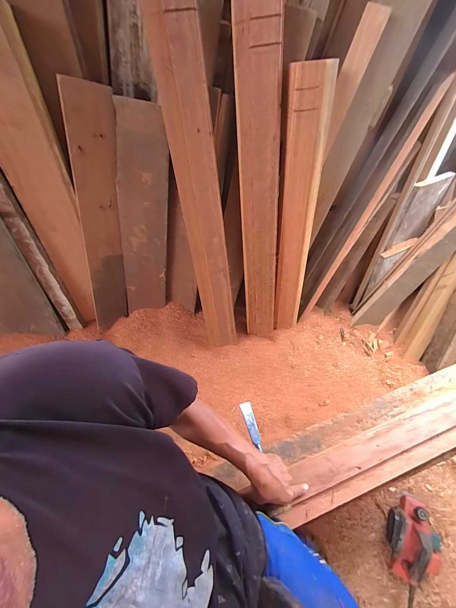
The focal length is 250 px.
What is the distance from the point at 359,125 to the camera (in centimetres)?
67.9

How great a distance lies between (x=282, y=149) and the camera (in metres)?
0.65

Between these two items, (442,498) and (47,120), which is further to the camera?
(442,498)

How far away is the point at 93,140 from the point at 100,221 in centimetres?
20.2

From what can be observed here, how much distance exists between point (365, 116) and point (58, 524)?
3.105ft

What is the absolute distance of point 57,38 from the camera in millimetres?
525

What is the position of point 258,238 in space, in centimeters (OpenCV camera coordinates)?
(9.3, -19.9, 76.6)

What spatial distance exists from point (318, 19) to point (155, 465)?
0.86 metres

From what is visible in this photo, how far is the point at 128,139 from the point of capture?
0.60m

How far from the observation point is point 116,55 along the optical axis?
616mm

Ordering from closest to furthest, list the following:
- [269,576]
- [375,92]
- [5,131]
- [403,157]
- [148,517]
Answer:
[148,517]
[269,576]
[5,131]
[375,92]
[403,157]

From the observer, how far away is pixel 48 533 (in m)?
0.17

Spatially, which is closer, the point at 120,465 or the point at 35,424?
the point at 35,424

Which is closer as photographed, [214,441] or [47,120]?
[214,441]

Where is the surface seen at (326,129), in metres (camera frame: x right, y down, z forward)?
(0.247, -0.437, 0.627)

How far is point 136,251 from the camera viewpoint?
2.607 ft

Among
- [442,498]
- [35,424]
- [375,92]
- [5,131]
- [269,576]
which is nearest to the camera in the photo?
[35,424]

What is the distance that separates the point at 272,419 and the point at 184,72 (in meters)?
0.93

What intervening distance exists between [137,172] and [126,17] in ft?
1.04

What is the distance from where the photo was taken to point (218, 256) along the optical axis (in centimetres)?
74.3

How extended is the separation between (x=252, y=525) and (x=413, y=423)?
470 millimetres

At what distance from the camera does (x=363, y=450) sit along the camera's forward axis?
24.21 inches

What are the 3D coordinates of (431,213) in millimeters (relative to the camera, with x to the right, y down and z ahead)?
(790, -351, 974)
